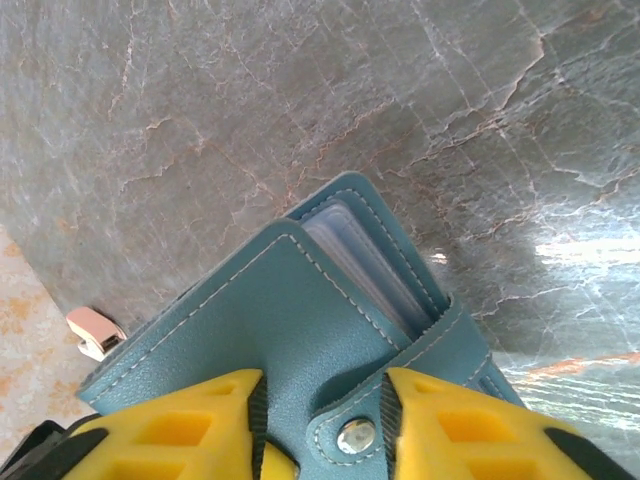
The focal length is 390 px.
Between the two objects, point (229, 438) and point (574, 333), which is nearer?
point (229, 438)

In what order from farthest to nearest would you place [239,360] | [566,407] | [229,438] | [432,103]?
1. [566,407]
2. [432,103]
3. [239,360]
4. [229,438]

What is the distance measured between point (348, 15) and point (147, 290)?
254 mm

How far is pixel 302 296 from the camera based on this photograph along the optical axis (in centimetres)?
8.4

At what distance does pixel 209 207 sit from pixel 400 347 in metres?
0.143

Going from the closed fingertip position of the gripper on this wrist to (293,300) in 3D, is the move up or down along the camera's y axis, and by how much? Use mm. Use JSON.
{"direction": "up", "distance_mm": 22}

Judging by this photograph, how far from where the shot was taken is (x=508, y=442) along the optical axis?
0.196 ft

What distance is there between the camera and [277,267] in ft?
0.267

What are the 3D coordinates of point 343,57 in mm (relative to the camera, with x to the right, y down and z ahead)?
(6, -58, 125)

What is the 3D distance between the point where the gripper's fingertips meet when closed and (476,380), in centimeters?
3.8

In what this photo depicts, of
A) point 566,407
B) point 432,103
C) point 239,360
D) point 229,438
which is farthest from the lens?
point 566,407

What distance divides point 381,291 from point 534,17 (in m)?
0.076

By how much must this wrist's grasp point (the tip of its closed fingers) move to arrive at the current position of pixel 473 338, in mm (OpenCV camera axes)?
(37, -10, 4)

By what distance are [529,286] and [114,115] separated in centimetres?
21.7

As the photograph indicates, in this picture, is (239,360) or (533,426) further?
(239,360)

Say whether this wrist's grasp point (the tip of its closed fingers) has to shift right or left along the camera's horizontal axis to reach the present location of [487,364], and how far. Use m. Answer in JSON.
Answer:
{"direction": "right", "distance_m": 0.042}

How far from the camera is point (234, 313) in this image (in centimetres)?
8.3

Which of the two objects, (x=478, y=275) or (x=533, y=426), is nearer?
(x=533, y=426)

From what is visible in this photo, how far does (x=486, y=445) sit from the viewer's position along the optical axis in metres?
0.058

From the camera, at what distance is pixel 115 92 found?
0.202m

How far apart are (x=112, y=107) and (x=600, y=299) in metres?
0.235

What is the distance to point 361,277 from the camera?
0.093 metres

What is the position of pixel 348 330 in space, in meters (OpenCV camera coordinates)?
(0.005, 0.021, 0.087)

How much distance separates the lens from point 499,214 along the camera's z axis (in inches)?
4.77

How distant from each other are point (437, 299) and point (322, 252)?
0.036 metres

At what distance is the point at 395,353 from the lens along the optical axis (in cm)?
9.0

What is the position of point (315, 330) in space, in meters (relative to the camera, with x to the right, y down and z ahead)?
(-0.002, 0.021, 0.086)
